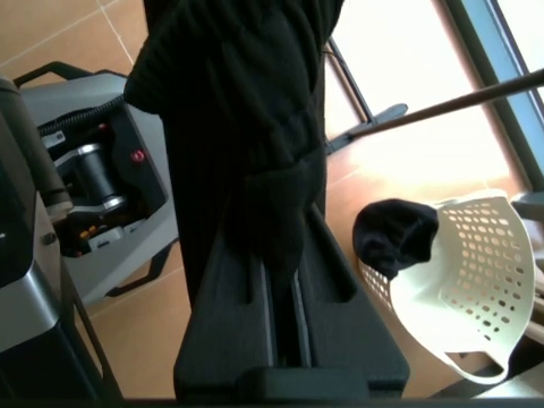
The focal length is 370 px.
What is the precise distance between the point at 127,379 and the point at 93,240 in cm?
54.2

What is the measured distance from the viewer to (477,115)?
3.932 feet

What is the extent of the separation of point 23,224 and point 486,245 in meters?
1.142

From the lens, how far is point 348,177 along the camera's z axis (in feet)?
3.906

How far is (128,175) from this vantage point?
2.910 feet

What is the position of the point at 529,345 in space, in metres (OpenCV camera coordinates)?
(0.801, 0.441, 1.202)

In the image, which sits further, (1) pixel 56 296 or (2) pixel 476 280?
(2) pixel 476 280

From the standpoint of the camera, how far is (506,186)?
1243 mm

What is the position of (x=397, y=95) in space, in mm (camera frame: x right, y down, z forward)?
(380, -332, 1154)

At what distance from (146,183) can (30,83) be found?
16.52 inches

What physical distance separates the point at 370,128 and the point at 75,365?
0.954m

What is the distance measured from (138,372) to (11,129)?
1052 mm

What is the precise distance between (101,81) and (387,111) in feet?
2.687

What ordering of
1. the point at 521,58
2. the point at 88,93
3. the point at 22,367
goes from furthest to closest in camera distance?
the point at 521,58 → the point at 88,93 → the point at 22,367

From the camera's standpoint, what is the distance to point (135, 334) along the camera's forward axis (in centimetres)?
116.6

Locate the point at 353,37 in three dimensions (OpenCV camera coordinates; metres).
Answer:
(0.240, -0.500, 1.118)

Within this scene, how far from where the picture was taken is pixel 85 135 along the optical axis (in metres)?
0.870

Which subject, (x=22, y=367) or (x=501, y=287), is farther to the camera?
(x=501, y=287)

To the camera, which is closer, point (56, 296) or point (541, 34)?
point (56, 296)

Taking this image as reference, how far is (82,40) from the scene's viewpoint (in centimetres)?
104.6

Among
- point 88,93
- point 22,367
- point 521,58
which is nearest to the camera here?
point 22,367

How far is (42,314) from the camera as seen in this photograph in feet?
0.939

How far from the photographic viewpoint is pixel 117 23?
1.052 m
